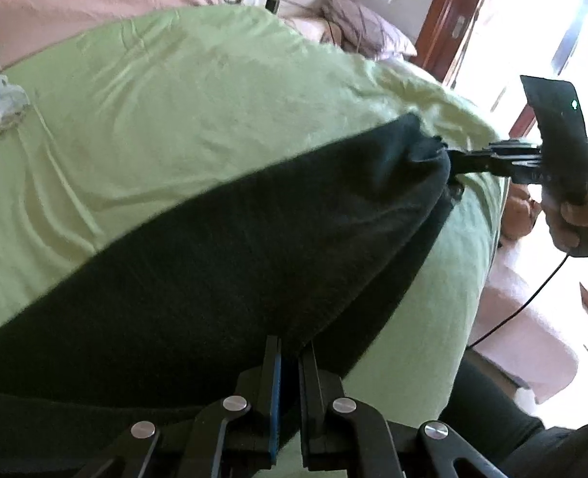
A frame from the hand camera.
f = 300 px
Measured from the camera, the farther of pixel (385, 414) and pixel (176, 105) is pixel (176, 105).
Measured from the camera, the farther of pixel (85, 144) and pixel (269, 47) is pixel (269, 47).
Measured from the camera, the farther of pixel (94, 264) and pixel (136, 73) is pixel (136, 73).
The distance from the camera to pixel (505, 83) comes out to one thousand four hundred seventy millimetres.
